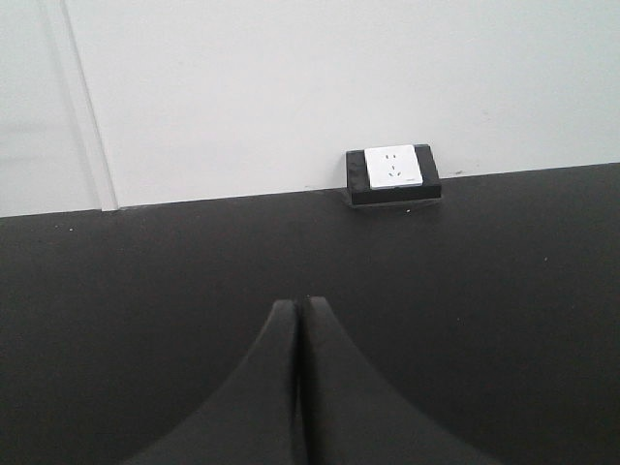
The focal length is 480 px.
Input: Can you tell how far point (328, 364) is from the camera? (Unit: centimeters)
Output: 8.4 centimetres
Input: At what distance from the camera does point (600, 384) appear? (Unit: centimeters)
Output: 39.0 centimetres
Input: Tell me how far it is between point (223, 324) and point (328, 364). (Unit: centimeters)
Output: 44.5 centimetres
Input: What's the depth of point (216, 219) in this frame? (Unit: centimeters)
Output: 77.6 centimetres
Input: So how far away from us is point (421, 153) in this picture? (Unit: centimeters)
Output: 81.1 centimetres
Input: How far is point (216, 219) from point (600, 384)? (Unit: centimeters)
Output: 55.7 centimetres
